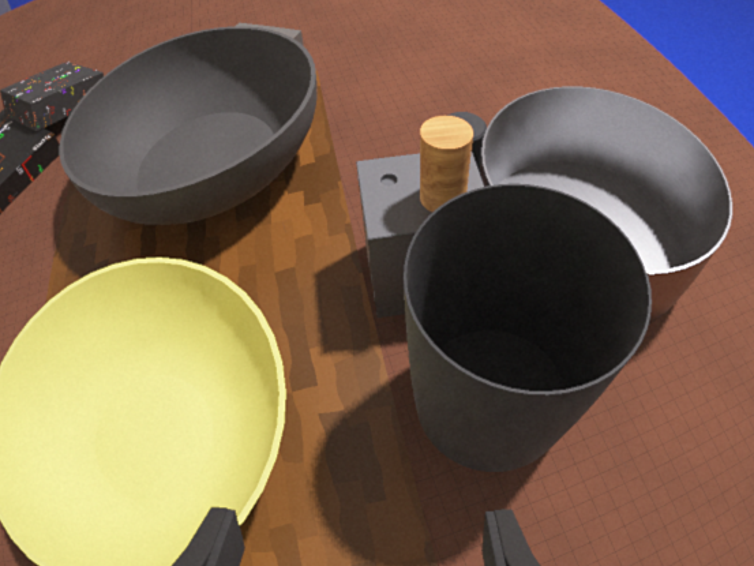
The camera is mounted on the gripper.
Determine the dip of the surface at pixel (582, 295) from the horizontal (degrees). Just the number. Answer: 88
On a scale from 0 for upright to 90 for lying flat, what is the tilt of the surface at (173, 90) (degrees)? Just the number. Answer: 37
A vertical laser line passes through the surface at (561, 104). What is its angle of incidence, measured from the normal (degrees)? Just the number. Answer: 90
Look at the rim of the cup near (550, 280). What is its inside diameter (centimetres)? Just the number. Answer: 9.0
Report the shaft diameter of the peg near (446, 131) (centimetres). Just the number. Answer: 2.3
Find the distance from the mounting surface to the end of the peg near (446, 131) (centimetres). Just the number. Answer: 4.3
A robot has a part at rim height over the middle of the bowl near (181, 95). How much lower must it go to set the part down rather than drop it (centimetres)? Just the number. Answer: 6.2
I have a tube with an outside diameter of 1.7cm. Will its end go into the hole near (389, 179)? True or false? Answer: False
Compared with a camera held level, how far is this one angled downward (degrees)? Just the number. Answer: 56
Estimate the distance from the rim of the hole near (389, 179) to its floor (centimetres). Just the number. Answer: 0.3
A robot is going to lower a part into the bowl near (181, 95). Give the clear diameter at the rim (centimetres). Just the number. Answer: 18.7
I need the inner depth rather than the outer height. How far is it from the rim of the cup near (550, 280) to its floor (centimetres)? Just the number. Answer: 11.5
